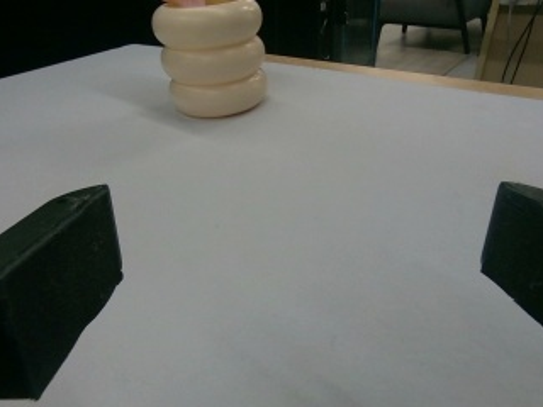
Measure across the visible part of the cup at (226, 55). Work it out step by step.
Physical size ~ 9.8 cm
Edge pixels: (161, 60), (264, 53)
Size in pixels = sqrt((264 - 161)**2 + (60 - 53)**2) = 103 px
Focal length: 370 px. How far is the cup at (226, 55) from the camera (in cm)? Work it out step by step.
Depth = focal length * physical size / size in pixels = 370 * 9.8 / 103 = 35.2 cm
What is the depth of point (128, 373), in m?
0.151
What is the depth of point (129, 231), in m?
0.228
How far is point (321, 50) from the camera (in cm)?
158.9
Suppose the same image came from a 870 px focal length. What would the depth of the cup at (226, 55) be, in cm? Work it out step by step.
Depth = focal length * physical size / size in pixels = 870 * 9.8 / 103 = 82.8 cm
